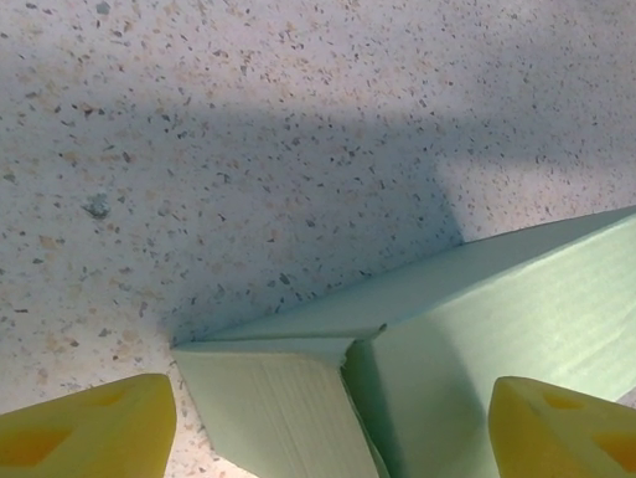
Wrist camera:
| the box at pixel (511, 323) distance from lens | 11 centimetres |
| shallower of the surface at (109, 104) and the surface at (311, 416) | the surface at (311, 416) |
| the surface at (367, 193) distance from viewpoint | 22 centimetres |
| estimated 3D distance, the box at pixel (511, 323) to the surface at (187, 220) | 11 centimetres |
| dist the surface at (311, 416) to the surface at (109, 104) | 13 centimetres |
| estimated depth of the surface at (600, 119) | 35 centimetres |
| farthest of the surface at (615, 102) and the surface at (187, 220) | the surface at (615, 102) |
